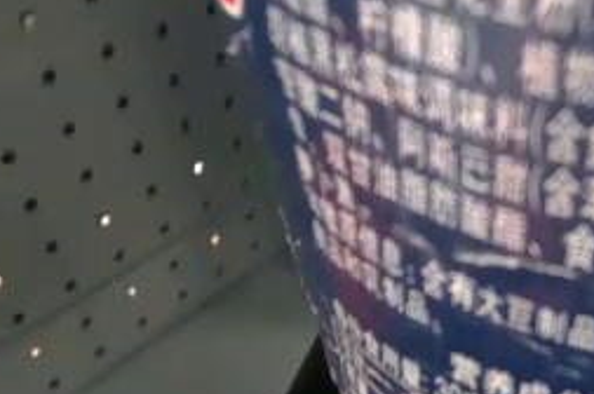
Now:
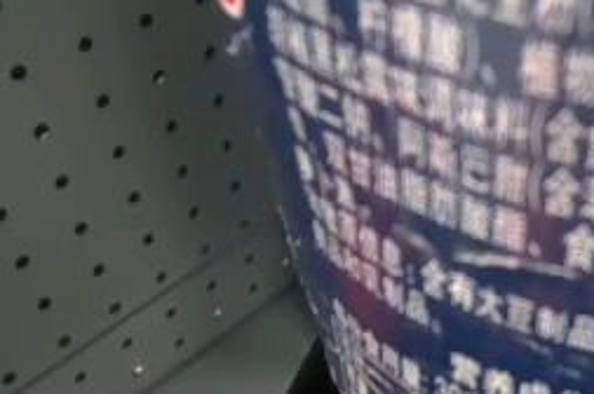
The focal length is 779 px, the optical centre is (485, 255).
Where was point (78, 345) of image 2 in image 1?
[33, 323]
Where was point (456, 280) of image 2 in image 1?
on the gripper
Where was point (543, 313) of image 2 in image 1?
on the gripper
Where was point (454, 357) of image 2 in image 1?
on the gripper
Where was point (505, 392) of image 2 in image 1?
on the gripper
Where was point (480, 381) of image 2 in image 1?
on the gripper
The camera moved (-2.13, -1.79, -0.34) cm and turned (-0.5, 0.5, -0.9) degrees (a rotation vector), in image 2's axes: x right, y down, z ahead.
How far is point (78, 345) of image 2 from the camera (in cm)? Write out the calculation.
In image 1: (33, 323)
Lens distortion: small
Without the rotation = (33, 323) rotated by (0.5, -0.5, 0.9) degrees = (23, 309)
Parallax in x = 23 - 78 = -55 px
Pixels from centre = 23 - 485 = -462 px
Depth = (focal length * move right - pixels from centre * move ahead) / parallax = (779 * (-2.13) - (-462) * (-0.34)) / (-55) = (-1659.27 - 157.08) / (-55) = -1816.35 / (-55) = 33.0 cm
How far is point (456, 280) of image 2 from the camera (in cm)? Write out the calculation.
In image 1: it moves with the camera, so can't triangulate
Estimated depth: about 5.0 cm
